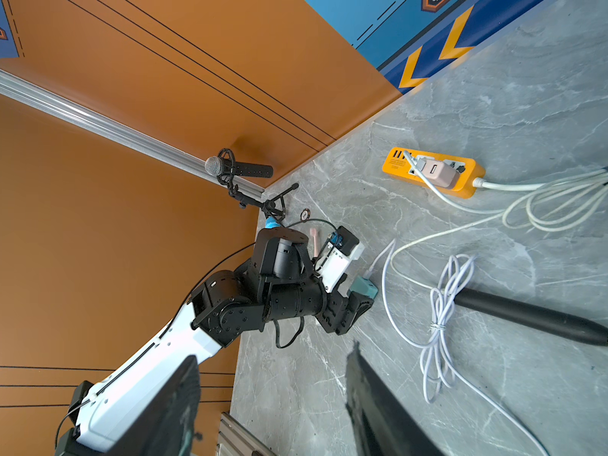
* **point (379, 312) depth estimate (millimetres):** 482
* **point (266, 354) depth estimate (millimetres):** 701
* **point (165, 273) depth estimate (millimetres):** 766
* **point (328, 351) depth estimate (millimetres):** 544
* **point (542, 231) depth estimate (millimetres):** 351
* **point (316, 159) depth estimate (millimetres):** 770
